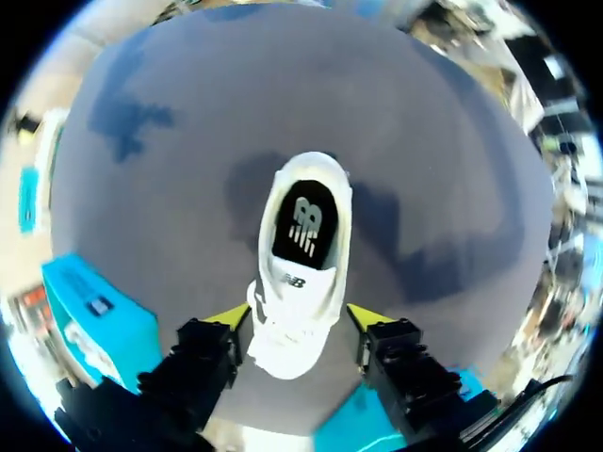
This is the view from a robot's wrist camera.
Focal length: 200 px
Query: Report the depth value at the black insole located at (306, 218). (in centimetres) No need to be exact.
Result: 20 cm
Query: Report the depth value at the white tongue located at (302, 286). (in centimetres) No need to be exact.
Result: 15 cm
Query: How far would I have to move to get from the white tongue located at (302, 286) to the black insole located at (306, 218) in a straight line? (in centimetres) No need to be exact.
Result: 8 cm
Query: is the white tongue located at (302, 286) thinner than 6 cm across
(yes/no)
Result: yes
